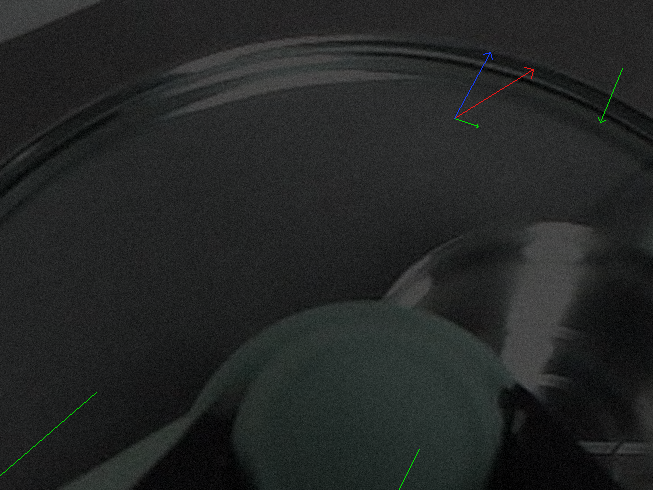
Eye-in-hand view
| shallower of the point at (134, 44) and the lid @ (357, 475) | lid @ (357, 475) |
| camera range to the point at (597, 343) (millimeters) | 180 |
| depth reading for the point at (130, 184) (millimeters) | 177 |
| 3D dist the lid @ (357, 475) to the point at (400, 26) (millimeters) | 572 |
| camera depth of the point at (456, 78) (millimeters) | 183 |
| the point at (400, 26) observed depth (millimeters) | 651 |
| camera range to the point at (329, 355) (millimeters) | 109 |
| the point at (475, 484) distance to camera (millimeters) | 105 |
